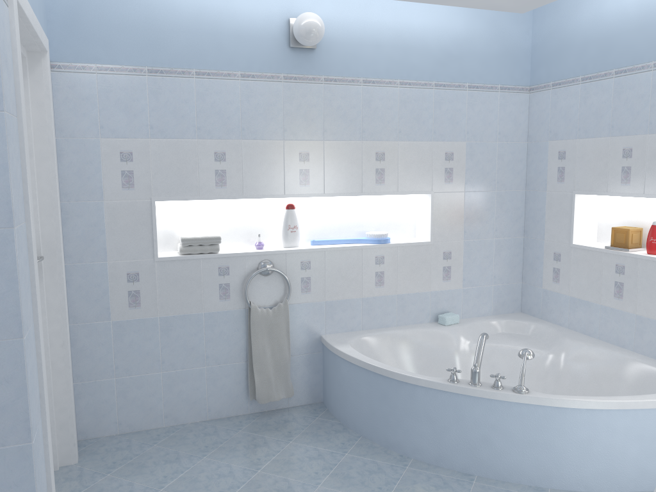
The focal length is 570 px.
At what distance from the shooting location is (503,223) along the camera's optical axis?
3.99 metres

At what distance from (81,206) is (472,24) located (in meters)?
2.67

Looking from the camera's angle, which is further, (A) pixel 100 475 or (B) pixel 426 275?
(B) pixel 426 275

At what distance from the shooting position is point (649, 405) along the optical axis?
2572mm

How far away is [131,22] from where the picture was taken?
3008 mm

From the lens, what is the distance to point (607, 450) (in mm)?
2608

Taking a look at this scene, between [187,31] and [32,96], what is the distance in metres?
0.90

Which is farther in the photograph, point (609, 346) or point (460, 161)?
point (460, 161)

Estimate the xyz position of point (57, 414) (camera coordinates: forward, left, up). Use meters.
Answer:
(2.86, 1.36, -0.85)

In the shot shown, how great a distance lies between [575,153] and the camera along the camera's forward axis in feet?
11.7

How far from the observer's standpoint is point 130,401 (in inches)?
128

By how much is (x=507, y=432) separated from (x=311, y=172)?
181 cm

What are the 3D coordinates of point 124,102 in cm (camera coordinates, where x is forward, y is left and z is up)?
(304, 109, 77)

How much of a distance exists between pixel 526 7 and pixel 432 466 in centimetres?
257

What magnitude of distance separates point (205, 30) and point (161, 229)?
3.80 ft

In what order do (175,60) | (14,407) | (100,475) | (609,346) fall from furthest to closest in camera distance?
1. (609,346)
2. (175,60)
3. (100,475)
4. (14,407)

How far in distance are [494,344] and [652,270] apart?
3.40 feet

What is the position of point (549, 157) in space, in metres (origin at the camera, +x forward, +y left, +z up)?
(3.79, -1.47, 0.59)

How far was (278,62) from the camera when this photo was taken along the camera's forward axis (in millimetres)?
3304

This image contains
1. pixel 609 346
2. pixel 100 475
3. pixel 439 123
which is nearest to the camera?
pixel 100 475

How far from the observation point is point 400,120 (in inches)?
142

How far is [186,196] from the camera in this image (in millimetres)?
3213

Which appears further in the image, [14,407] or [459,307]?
[459,307]
